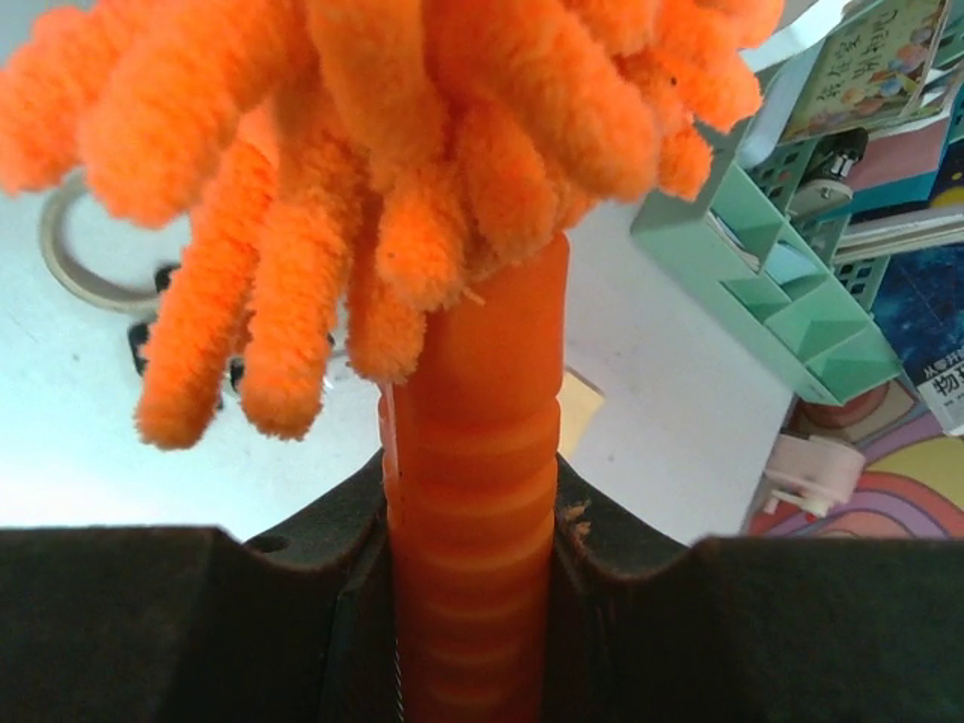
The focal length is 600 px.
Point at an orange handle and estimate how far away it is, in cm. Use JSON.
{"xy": [470, 430], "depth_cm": 7.7}
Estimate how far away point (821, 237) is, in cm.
59.2
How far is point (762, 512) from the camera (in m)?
0.700
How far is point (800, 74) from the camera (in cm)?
53.2
